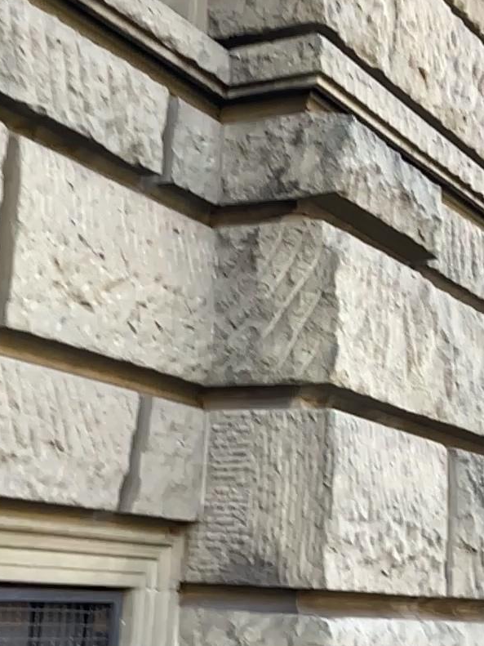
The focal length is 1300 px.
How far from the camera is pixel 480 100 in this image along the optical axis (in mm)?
4570

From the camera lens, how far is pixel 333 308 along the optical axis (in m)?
3.45

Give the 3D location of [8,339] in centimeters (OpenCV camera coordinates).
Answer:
(-51, 3, 287)

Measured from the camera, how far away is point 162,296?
132 inches

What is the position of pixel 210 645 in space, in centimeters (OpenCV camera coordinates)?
(-8, 79, 326)

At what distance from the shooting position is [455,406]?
13.2 feet

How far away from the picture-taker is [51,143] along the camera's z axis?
3.02m

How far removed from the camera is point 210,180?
3514mm

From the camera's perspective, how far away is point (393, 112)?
395 centimetres

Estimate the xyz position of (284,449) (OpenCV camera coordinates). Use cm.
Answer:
(11, 31, 327)

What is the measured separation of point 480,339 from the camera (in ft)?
14.1

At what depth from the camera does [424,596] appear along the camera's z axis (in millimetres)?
3628
